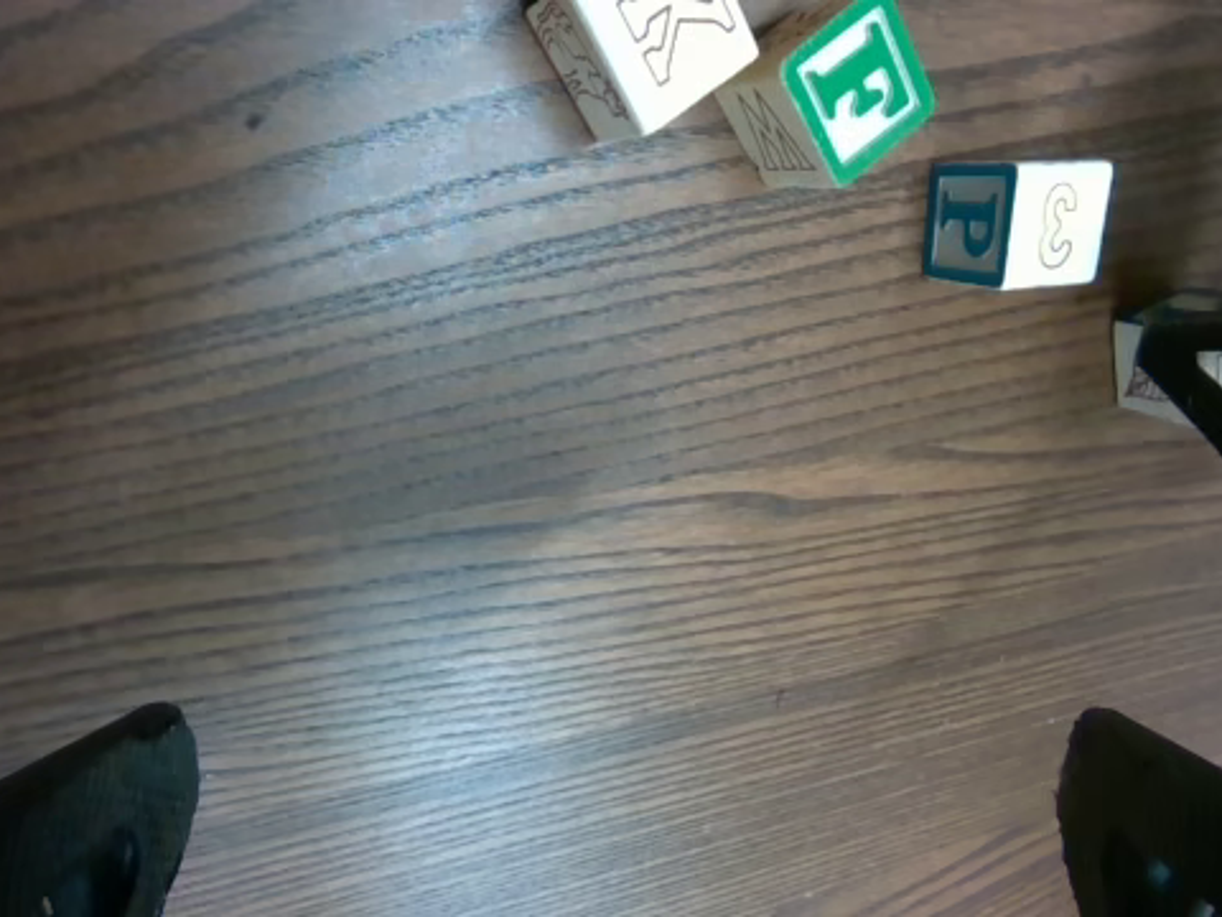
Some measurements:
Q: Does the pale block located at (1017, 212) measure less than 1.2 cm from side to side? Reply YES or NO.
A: NO.
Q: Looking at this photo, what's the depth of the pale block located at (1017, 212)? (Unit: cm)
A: It's roughly 19.4 cm from the lens.
